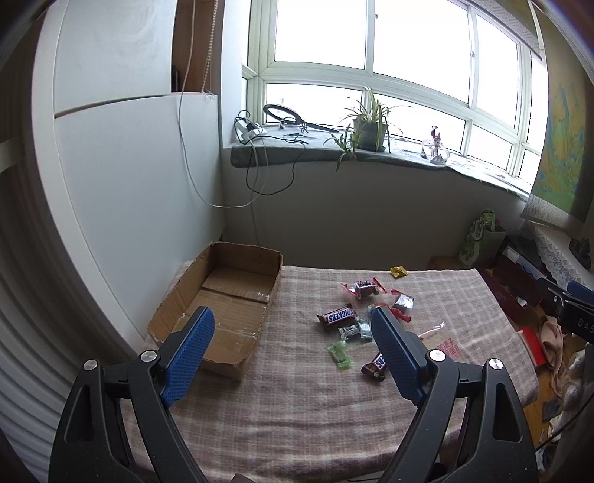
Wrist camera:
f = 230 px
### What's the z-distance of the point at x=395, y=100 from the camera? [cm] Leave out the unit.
121.8

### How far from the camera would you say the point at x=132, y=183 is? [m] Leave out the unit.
0.313

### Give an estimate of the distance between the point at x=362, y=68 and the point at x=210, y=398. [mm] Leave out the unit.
1716

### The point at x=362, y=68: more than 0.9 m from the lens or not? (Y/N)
Y.

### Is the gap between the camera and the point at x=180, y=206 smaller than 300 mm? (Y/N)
N.

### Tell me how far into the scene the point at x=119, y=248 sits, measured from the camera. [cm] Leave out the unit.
29.3

